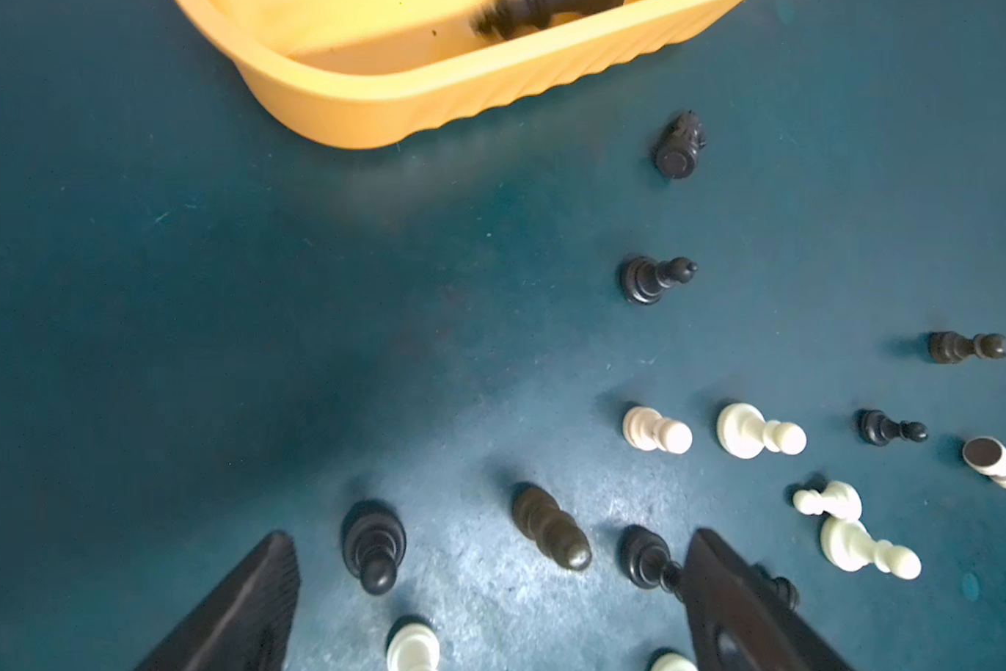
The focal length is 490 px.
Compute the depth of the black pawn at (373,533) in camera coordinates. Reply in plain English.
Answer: The black pawn at (373,533) sits about 16.0 centimetres away.
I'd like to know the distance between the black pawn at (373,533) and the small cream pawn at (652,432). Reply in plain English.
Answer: Straight line: 10.5 centimetres.
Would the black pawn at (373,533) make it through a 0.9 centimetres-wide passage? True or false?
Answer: false
